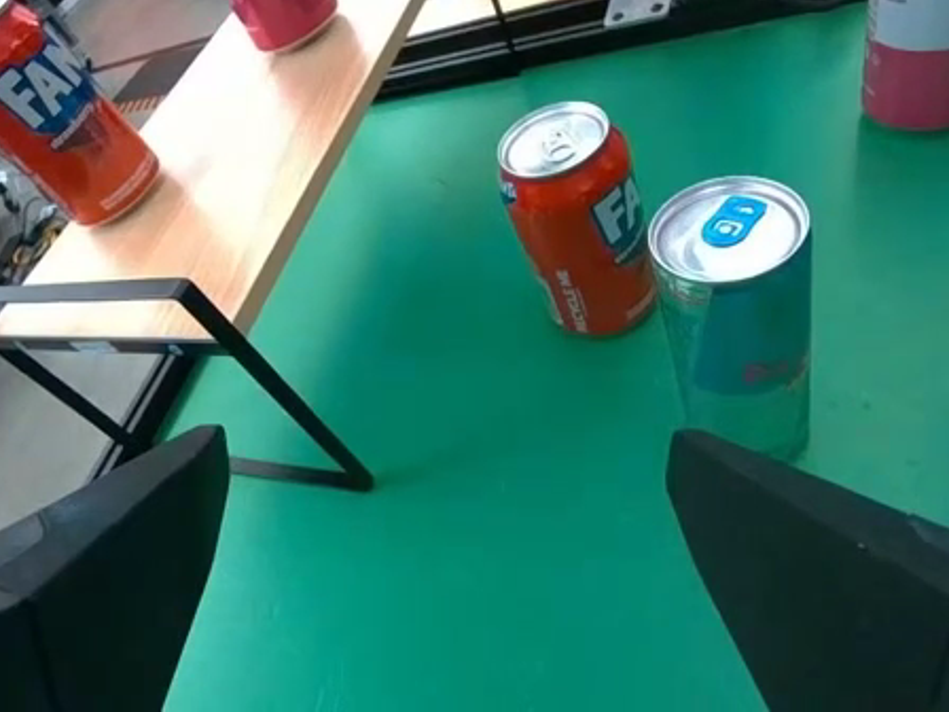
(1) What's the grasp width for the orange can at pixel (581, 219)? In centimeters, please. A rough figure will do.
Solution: 6 cm
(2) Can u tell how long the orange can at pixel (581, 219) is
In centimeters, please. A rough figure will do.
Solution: 13 cm
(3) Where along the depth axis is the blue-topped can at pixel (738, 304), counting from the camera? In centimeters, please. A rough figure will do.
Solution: 24 cm
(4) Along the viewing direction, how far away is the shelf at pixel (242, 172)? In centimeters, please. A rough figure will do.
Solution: 39 cm
